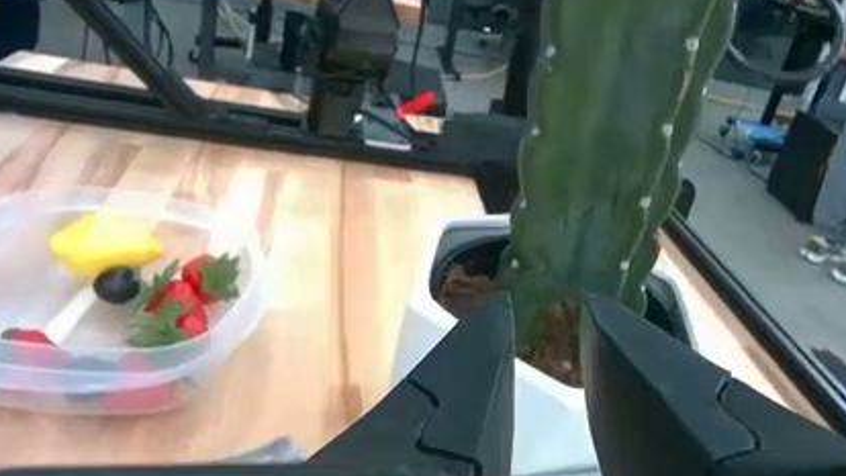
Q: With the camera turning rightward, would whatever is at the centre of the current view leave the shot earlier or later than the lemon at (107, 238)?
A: later
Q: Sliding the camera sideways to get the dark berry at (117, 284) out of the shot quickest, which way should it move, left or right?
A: right
